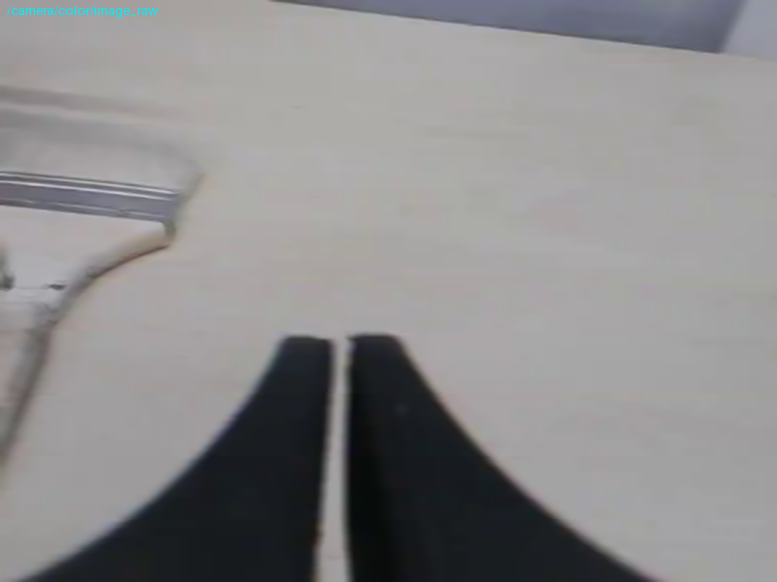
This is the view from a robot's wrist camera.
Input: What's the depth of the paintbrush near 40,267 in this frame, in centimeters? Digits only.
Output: 38.7
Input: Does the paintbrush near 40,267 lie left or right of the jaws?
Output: left
